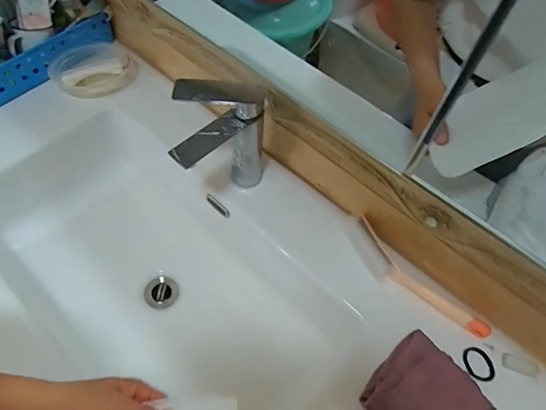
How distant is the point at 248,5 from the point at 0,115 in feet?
2.228

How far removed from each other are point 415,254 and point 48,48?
69.7 centimetres

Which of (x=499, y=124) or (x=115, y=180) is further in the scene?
(x=115, y=180)

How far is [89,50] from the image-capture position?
2.556 ft

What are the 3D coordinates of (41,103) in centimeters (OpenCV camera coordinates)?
(-42.3, -18.4, 74.4)

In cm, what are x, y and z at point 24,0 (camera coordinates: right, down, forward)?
(-42.4, -34.7, 69.7)

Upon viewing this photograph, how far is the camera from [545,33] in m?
0.557

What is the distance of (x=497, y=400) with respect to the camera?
53.6 cm

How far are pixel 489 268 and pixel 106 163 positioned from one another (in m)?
0.622

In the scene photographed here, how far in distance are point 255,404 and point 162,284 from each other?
264 millimetres

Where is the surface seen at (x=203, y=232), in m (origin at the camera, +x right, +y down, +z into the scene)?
(-0.125, 0.049, 0.740)

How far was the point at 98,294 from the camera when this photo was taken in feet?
2.371

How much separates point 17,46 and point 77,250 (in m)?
0.361

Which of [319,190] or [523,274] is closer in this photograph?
[523,274]

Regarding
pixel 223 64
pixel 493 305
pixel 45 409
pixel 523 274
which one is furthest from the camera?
pixel 223 64

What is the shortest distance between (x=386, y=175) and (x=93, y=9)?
60.9 centimetres

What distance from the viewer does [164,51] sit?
0.780 metres

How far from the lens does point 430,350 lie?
547mm

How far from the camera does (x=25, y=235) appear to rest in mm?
708

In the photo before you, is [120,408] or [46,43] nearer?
[120,408]

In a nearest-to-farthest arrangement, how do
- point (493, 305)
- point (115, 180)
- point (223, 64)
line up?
point (493, 305)
point (223, 64)
point (115, 180)

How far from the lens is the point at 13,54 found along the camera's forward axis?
696mm

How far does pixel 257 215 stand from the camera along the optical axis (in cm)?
72.0
